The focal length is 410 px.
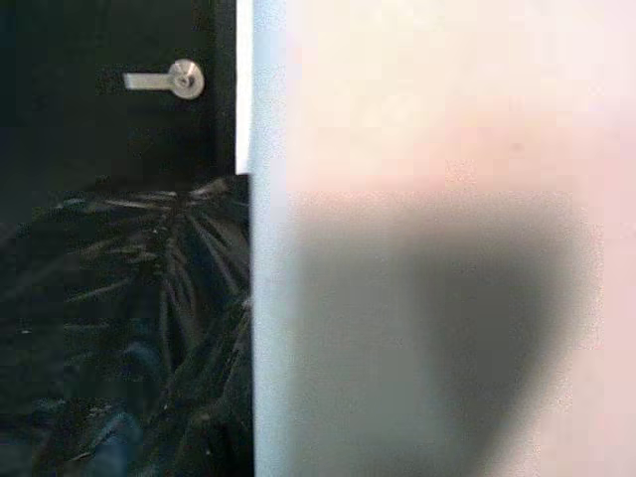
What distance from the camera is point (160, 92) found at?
676mm

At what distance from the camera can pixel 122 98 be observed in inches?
26.54

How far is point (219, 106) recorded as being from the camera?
2.227 feet

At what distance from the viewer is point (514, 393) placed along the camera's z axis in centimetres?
14.0

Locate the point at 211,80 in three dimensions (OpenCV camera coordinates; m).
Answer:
(-0.191, -0.263, 0.670)

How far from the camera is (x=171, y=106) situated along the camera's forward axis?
687mm

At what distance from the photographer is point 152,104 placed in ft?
2.24

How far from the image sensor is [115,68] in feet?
2.15

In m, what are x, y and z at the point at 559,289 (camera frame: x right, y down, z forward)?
(0.083, 0.019, 0.141)

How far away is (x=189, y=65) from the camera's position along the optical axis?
2.173 ft

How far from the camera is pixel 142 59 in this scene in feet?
2.15
